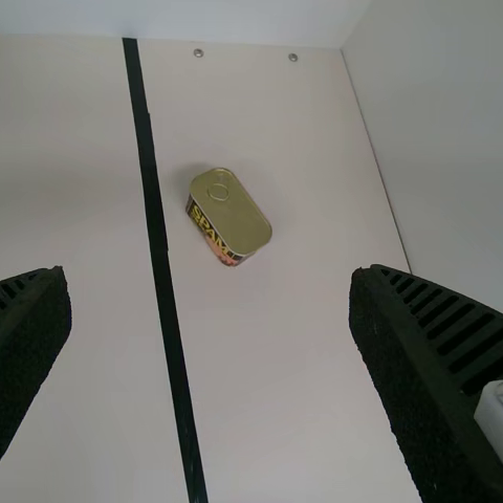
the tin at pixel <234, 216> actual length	103 millimetres
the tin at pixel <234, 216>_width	64 millimetres
